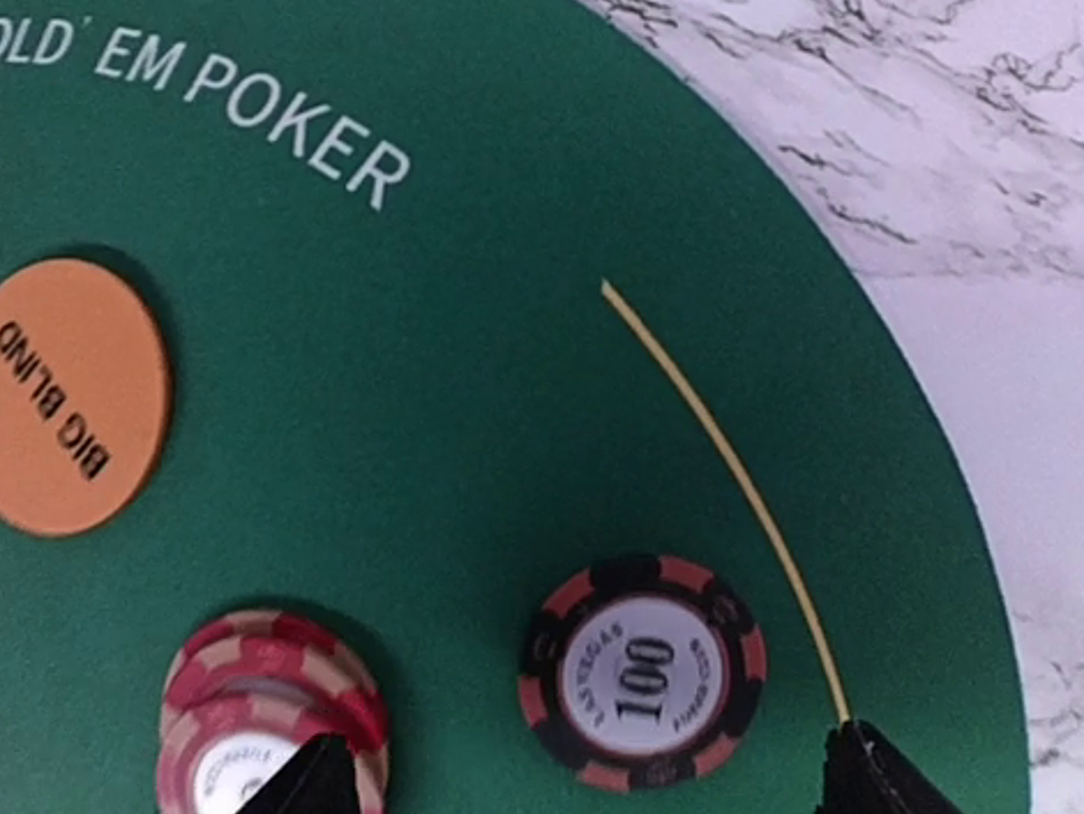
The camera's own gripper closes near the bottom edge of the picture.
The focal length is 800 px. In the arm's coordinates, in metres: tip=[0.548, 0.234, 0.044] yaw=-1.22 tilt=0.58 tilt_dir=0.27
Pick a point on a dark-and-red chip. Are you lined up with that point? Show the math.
Dark-and-red chip: at (642, 679)
Spot straight below the gripper: (583, 716)
Offset right in the picture ~ 0.010 m
Offset up in the picture ~ 0.006 m
Picture right, in the arm's axes = (cos(yaw), sin(yaw)) = (cos(-1.22), sin(-1.22)) = (0.344, -0.939)
Picture up, in the arm's axes = (-sin(yaw), cos(yaw)) = (0.939, 0.344)
Move = offset right * picture right + offset up * picture up = 0.010 * (0.344, -0.939) + 0.006 * (0.939, 0.344) = (0.009, -0.007) m
Goal = tip + move = (0.548, 0.234) + (0.009, -0.007) = (0.557, 0.227) m
Length of the move = sqrt(0.009**2 + (-0.007)**2) = 0.011 m
Lined up (within 0.02 m)? 0.011 < 0.02, so yes
